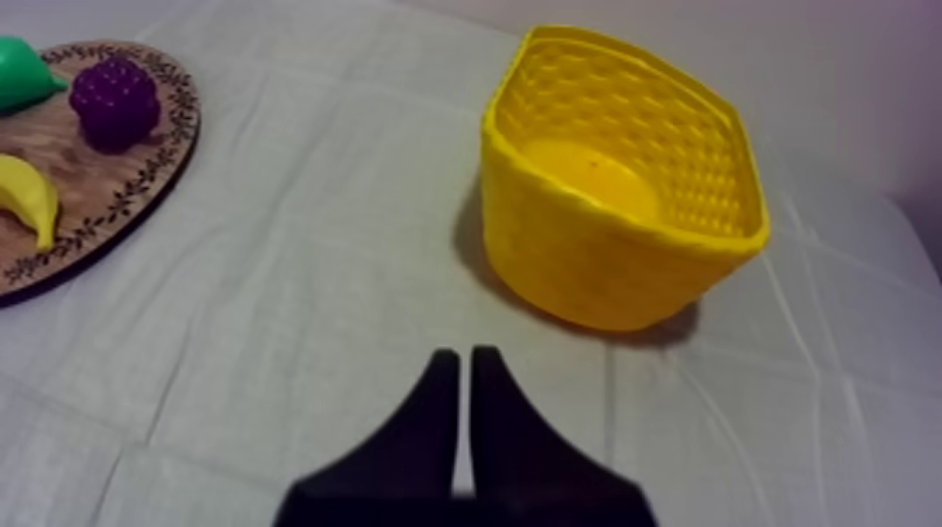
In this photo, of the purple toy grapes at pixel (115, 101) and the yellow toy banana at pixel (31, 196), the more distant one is the purple toy grapes.
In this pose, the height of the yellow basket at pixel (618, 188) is 10.2 centimeters.
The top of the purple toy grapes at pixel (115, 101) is 4.8 centimeters above the table.
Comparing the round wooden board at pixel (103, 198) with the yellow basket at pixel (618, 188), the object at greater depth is the yellow basket.
